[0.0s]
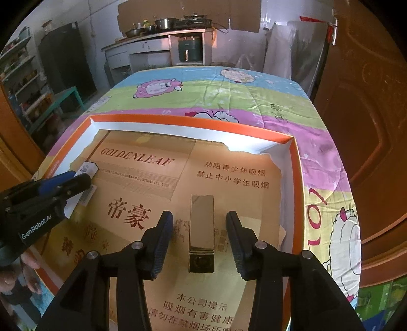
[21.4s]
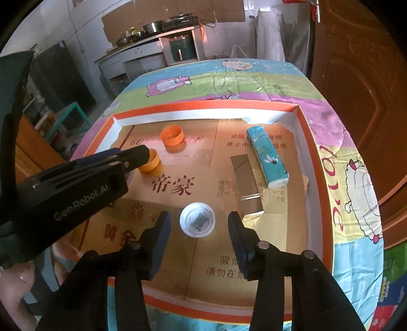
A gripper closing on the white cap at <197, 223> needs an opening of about 0.03 meters.
